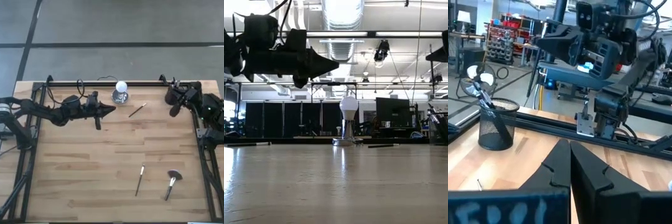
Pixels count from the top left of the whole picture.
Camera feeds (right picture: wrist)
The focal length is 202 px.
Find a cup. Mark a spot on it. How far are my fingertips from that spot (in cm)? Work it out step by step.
Where the fingertips would meet: at (571, 149), depth ≈ 11.0 cm
Cup: at (496, 124), depth ≈ 44.7 cm
Ahead = object depth − fingertip depth = 44.7 − 11.0 = 33.7 cm
Right of the fingertips ≈ -13.5 cm
Down from the fingertips ≈ 0.5 cm
Total distance = √(ahead² + right² + down²) = √(33.7² + (-13.5)² + 0.5²) = 36.3 cm
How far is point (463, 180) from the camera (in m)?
0.35
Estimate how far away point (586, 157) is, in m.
0.08
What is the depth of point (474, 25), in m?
4.36
